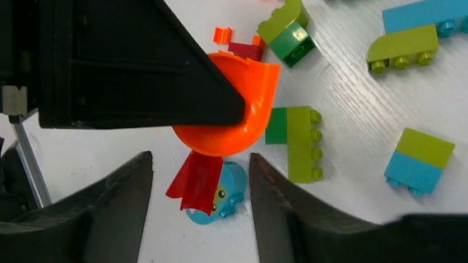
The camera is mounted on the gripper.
If the small green brick near (x=433, y=150) were nudged slightly to the left from the camera's view, would the small green brick near (x=433, y=150) and the lime-and-green brick near (x=304, y=154) end up closer together or further apart? Closer together
Putting the small green brick near (x=433, y=150) into the spot the lime-and-green brick near (x=304, y=154) currently occupies means moving it which way in the image, right or left? Left
